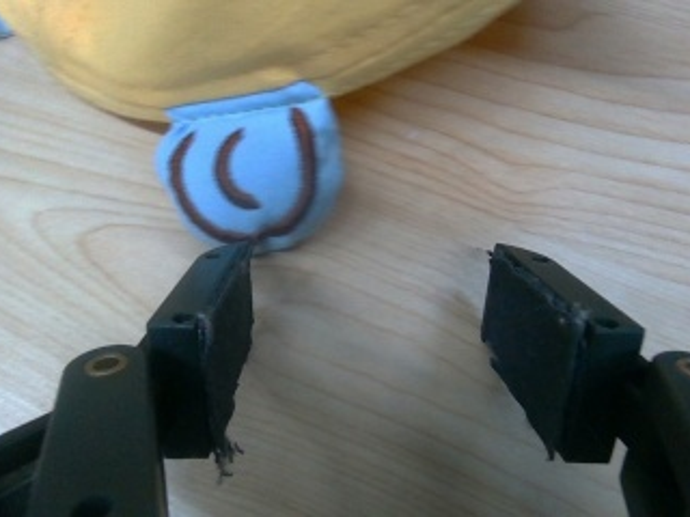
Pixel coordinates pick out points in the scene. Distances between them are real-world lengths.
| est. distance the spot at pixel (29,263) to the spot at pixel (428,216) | 10.3 centimeters. |
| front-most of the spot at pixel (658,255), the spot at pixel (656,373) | The spot at pixel (656,373). |
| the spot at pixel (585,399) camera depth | 7.0 centimeters. |
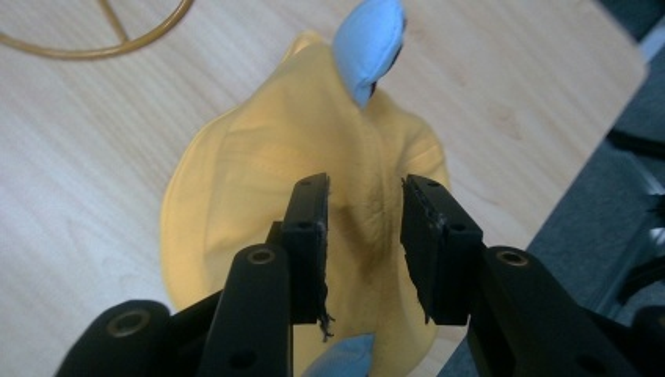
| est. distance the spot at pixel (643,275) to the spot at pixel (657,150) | 38.9 centimeters. |
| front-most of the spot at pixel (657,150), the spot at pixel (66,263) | The spot at pixel (66,263). |
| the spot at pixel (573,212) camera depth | 106.2 centimeters. |
